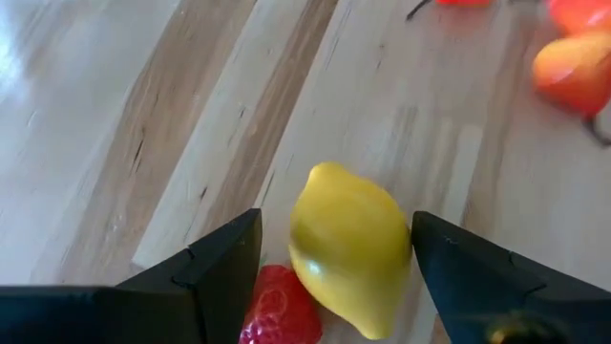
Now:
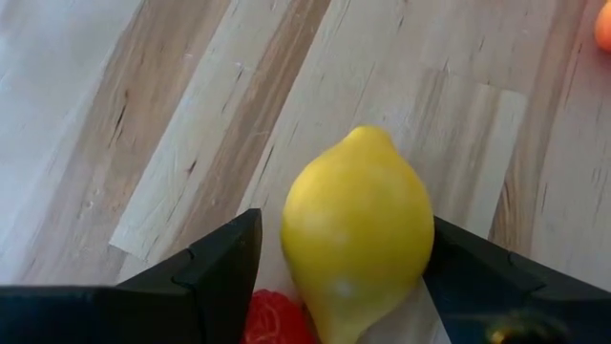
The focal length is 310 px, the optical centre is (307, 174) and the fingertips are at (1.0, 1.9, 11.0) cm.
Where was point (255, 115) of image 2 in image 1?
[256, 147]
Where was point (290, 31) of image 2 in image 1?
[285, 73]
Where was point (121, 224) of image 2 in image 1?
[142, 244]
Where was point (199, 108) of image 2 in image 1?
[207, 142]
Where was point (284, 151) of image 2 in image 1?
[283, 177]
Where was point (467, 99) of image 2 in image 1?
[434, 130]
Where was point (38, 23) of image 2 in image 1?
[63, 69]
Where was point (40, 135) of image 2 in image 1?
[66, 168]
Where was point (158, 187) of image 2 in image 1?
[174, 212]
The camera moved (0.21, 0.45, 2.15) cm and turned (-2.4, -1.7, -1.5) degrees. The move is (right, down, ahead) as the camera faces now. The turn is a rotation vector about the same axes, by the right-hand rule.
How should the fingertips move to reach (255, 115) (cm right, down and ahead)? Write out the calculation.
Match in image 1: (256, 147)
Lens distortion: small
Corrected for the turn = (256, 147) rotated by (2.4, 1.7, 1.5) degrees = (266, 133)
Shift in y = 133 - 115 = 18 px
Pixels from centre = 133 - 174 = -41 px
Depth = (focal length * move down - pixels from centre * move ahead) / shift = (310 * 0.45 - (-41) * 2.15) / 18 = (139.5 - (-88.15)) / 18 = 227.65 / 18 = 12.6 cm
Right of the camera = (x - centre x) * depth / focal length = (255 - 307) * 12.6 / 310 = -2.1 cm
Down from the camera = (y - centre y) * depth / focal length = (115 - 174) * 12.6 / 310 = -2.4 cm
From the fingertips = (right, down, depth) - fingertips = (-2.1, -2.4, 12.6) - (1.0, 1.9, 11.0) = (-3.1, -4.3, 1.6) cm
Between the fingers? no
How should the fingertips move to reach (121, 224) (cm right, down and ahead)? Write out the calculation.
Match in image 1: (142, 244)
Lens distortion: small
Corrected for the turn = (142, 244) rotated by (2.4, 1.7, 1.5) degrees = (153, 225)
Shift in x = 153 - 121 = 32 px
Pixels from centre = 153 - 307 = -154 px
Depth = (focal length * move right - pixels from centre * move ahead) / shift = (310 * 0.21 - (-154) * 2.15) / 32 = (65.1 - (-331.1)) / 32 = 396.2 / 32 = 12.4 cm
Right of the camera = (x - centre x) * depth / focal length = (121 - 307) * 12.4 / 310 = -7.4 cm
Down from the camera = (y - centre y) * depth / focal length = (224 - 174) * 12.4 / 310 = 2.0 cm
From the fingertips = (right, down, depth) - fingertips = (-7.4, 2.0, 12.4) - (1.0, 1.9, 11.0) = (-8.4, 0.1, 1.4) cm
Between the fingers? no
